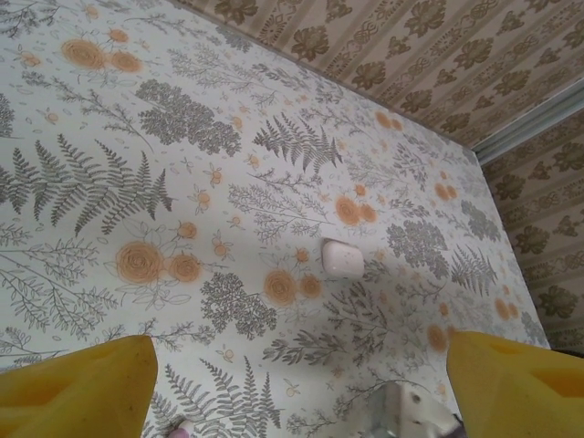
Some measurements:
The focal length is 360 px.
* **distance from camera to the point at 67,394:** 6.3 centimeters
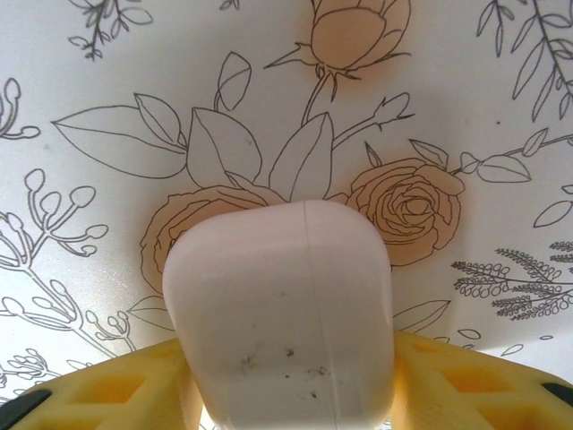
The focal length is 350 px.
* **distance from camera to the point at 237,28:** 6.1 centimeters
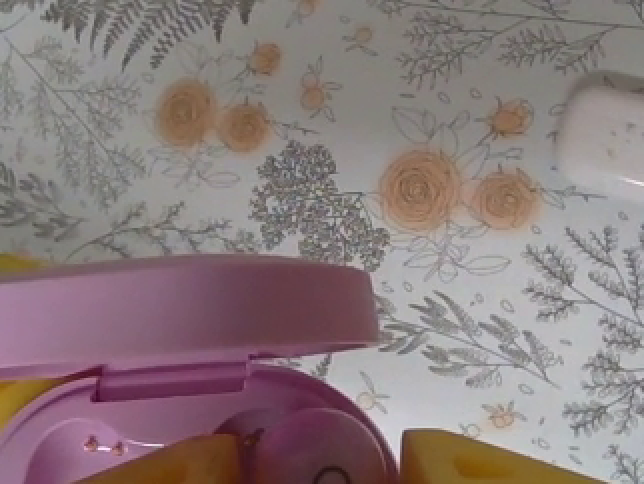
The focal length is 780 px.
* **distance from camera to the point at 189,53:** 44.6 centimeters
